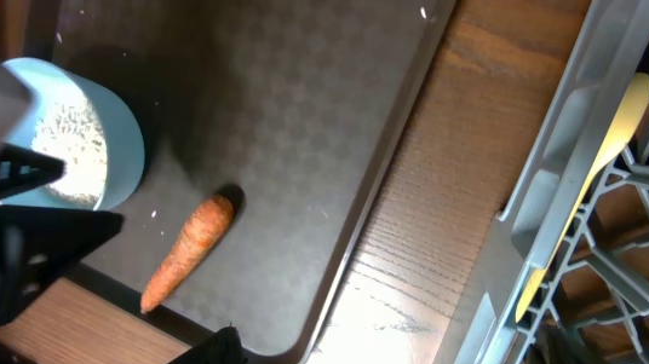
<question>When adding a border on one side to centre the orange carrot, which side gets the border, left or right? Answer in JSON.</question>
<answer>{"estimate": "left"}</answer>
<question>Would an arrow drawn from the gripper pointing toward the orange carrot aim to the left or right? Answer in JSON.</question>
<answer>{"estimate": "left"}</answer>
